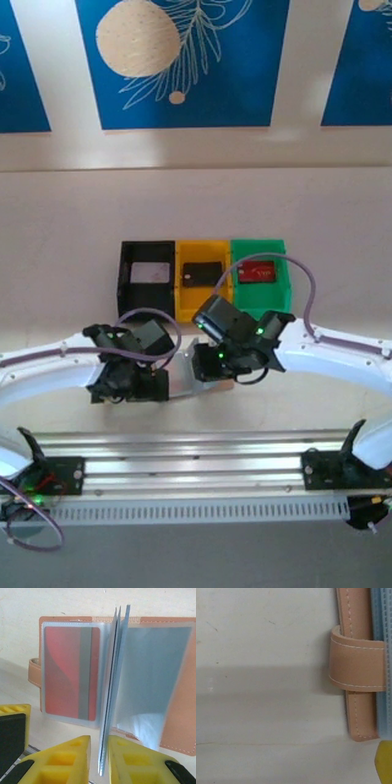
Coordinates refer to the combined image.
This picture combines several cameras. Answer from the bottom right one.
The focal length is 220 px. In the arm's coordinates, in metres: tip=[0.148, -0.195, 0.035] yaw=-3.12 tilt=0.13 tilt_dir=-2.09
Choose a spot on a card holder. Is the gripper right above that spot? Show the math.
Card holder: at (354, 591)
Going straight down, the gripper lands at: (265, 725)
Error right in the image ≈ 0.035 m
Error up in the image ≈ 0.063 m
Image right, in the arm's axes = (cos(yaw), sin(yaw)) = (cos(-3.12), sin(-3.12)) = (-1.000, -0.022)
Image up, in the arm's axes = (-sin(yaw), cos(yaw)) = (0.022, -1.000)
Move = error right × image right + error up × image up = 0.035 × (-1.000, -0.022) + 0.063 × (0.022, -1.000) = (-0.034, -0.064) m
Goal = tip + move = (0.148, -0.195) + (-0.034, -0.064) = (0.114, -0.259) m
Length of the move = √((-0.034)² + (-0.064)²) = 0.072 m
Lined up (within 0.02 m)? 0.072 ≥ 0.02, so no
